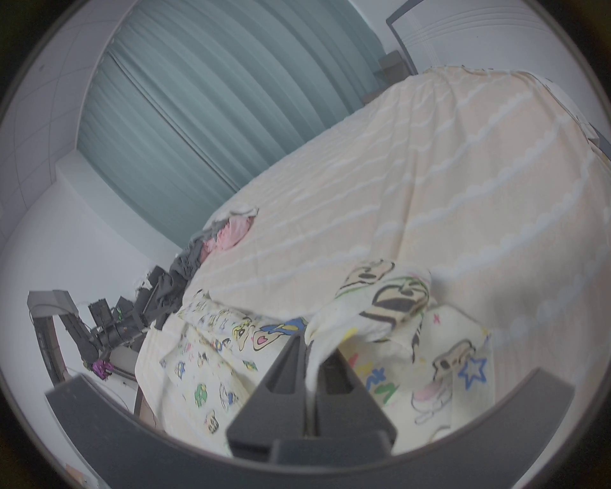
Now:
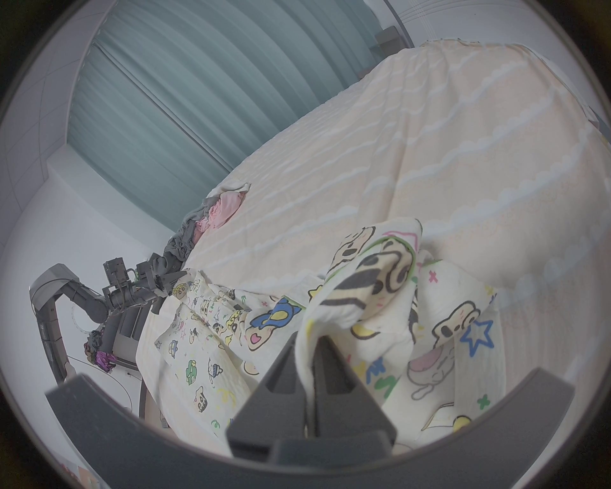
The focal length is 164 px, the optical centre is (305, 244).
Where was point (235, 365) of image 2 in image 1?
[247, 390]
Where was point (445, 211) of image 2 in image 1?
[449, 256]
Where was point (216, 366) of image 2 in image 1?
[231, 394]
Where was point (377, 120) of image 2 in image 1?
[385, 154]
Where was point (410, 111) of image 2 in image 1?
[418, 148]
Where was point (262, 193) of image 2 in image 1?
[271, 220]
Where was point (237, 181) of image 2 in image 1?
[245, 204]
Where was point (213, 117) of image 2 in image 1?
[222, 137]
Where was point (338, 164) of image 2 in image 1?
[348, 199]
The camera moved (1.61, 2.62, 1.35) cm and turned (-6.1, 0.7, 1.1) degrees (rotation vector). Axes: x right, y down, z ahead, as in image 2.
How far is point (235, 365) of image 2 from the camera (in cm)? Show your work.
In image 1: (247, 390)
Lens distortion: too large to triangulate
Estimated depth ≈ 16.8 cm
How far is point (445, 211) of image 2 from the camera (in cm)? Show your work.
In image 1: (449, 256)
Lens distortion: too large to triangulate
Estimated depth ≈ 12.4 cm
